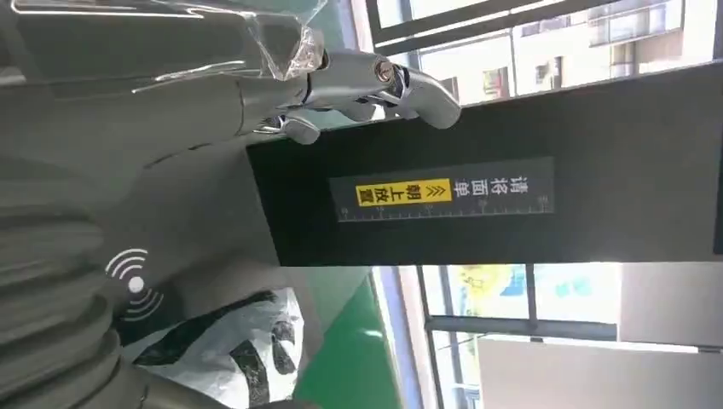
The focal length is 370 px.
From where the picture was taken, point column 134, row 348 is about 258 mm away.
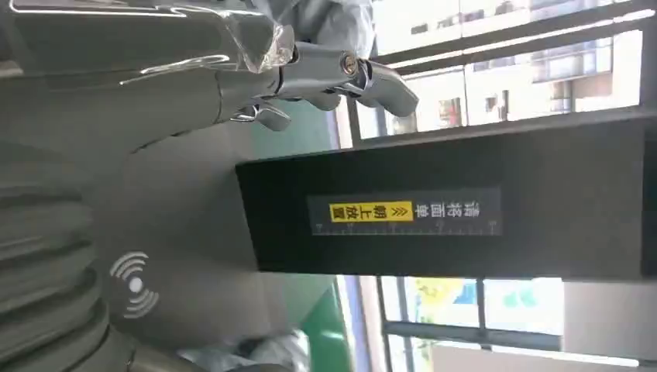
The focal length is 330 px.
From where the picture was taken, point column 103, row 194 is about 265 mm away.
